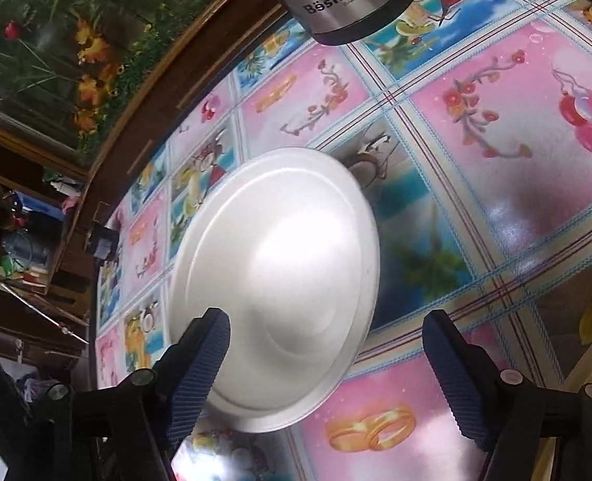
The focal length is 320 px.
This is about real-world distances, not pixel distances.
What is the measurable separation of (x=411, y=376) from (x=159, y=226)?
1.175 ft

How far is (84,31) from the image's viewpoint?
0.758 meters

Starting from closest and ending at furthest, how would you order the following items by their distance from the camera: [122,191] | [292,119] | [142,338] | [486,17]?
[486,17] → [292,119] → [142,338] → [122,191]

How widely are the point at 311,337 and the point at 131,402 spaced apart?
0.132 metres

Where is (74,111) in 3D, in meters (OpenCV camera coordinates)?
(-0.955, -0.525, 1.037)

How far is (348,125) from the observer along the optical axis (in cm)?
22.3

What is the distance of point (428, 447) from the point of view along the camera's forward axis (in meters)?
0.124

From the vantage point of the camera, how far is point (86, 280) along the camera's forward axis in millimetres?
1907

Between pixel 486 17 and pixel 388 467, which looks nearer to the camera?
pixel 388 467

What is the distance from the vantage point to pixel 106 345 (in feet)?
1.440

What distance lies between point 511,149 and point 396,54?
0.425 feet

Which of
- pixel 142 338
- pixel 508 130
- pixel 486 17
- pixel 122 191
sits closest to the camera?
pixel 508 130

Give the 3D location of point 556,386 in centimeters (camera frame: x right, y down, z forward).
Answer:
(11.2, 6.6, 9.4)

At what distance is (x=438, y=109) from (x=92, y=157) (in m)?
1.486

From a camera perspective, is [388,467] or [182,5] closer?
[388,467]

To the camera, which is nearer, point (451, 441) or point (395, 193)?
point (451, 441)

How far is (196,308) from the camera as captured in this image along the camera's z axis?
0.675 feet

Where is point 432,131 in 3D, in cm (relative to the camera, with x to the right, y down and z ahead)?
(8.3, -6.7, 17.5)

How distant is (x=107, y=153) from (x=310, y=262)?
4.336 feet

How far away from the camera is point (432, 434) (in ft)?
0.411

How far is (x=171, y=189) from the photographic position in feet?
1.312

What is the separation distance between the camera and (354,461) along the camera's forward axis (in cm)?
14.5

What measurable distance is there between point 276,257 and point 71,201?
1558 millimetres
